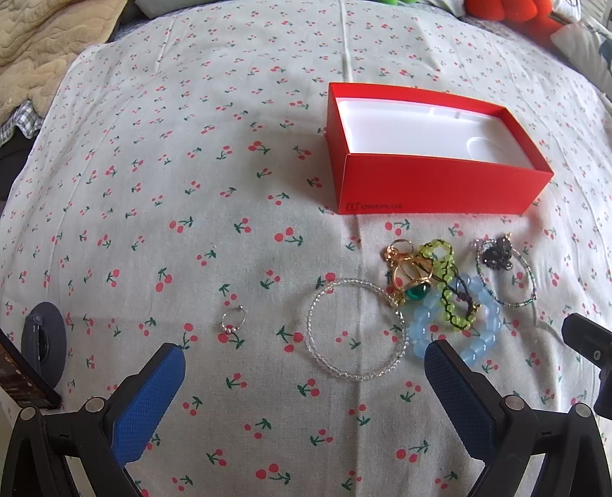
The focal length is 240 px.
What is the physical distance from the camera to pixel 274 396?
0.14 meters

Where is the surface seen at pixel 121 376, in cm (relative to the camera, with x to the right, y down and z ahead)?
(-12.5, 8.0, 14.7)

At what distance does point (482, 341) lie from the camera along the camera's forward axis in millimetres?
153

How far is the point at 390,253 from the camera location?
185 mm

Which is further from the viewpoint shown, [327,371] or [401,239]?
[401,239]

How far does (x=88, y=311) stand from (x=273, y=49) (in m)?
0.39

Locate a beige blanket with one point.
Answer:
[34, 49]

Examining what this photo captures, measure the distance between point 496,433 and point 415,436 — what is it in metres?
0.09

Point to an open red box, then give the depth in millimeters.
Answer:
[432,188], 175 millimeters

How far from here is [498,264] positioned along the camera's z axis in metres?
0.18

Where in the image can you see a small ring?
[233,323]

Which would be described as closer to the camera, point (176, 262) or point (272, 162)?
point (176, 262)

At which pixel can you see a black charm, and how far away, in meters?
(497,256), 0.180 meters

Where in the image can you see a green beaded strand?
[445, 280]

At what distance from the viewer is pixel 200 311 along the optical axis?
0.555 ft

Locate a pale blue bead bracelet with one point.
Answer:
[493,323]

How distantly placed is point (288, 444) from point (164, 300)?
12.1 cm

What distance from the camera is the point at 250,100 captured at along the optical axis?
0.26 meters

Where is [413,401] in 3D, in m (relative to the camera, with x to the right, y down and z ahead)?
(0.061, 0.082, 0.137)

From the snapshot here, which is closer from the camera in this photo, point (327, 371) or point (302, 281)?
point (327, 371)

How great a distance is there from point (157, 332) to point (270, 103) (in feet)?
0.77

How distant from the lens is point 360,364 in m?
0.15

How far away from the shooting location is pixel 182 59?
32.8cm
